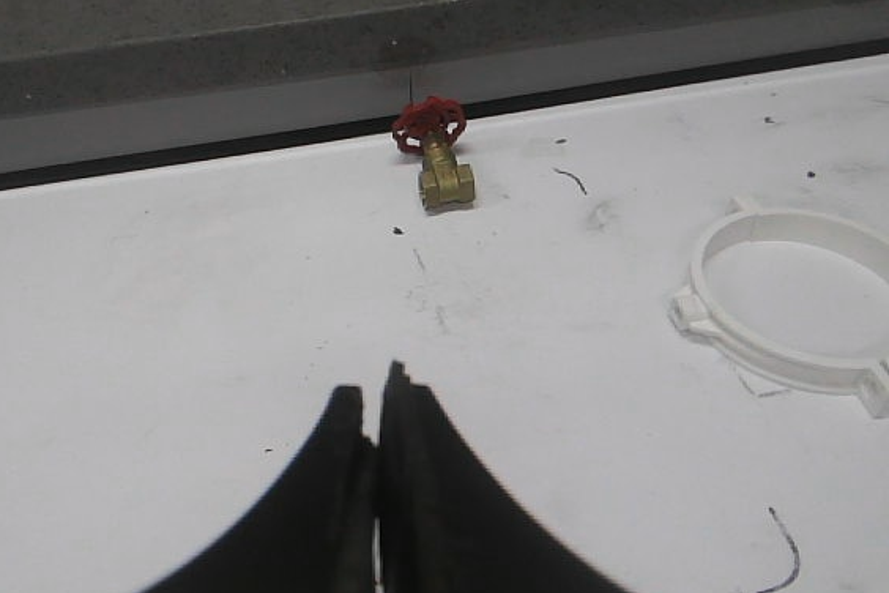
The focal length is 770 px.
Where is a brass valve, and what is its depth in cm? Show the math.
Location: (435, 122)
Edges: (424, 101), (442, 205)
Span in the image = sqrt((442 - 424)^2 + (205 - 101)^2) = 106 px
True span ≈ 7.2 cm
Distance = focal length * true span / span in the image = 770 * 7.2 / 106 = 52.3 cm
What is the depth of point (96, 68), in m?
0.505
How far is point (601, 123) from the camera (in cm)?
56.4
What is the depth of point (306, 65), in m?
0.528
